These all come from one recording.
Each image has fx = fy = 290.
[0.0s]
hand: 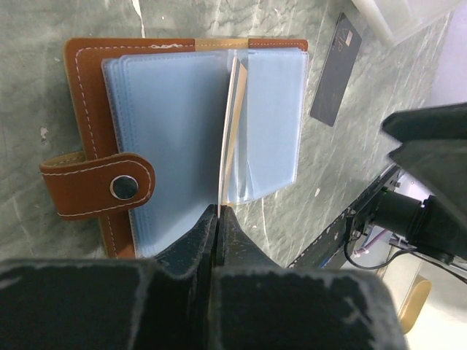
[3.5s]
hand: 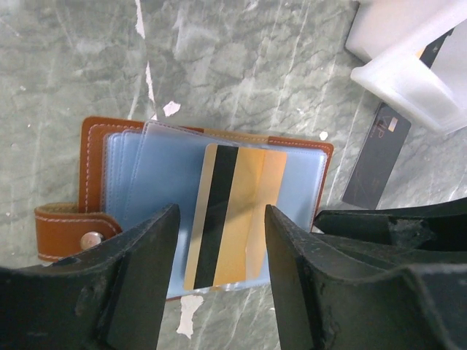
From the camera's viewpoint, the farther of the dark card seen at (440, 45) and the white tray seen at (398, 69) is the dark card.
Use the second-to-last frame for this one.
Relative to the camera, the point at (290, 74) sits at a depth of 179 mm.
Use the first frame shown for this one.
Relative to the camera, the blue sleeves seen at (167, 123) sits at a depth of 117 mm.
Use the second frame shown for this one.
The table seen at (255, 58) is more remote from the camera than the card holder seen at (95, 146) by 31 mm.
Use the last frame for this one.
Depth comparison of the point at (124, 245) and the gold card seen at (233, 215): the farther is the gold card seen at (233, 215).
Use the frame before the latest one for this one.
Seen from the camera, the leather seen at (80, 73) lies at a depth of 96 mm.
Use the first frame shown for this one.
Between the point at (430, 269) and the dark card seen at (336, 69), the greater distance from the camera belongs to the point at (430, 269).
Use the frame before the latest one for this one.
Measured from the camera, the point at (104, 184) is 99 mm away.
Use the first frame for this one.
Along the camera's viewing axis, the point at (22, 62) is 95 mm out.
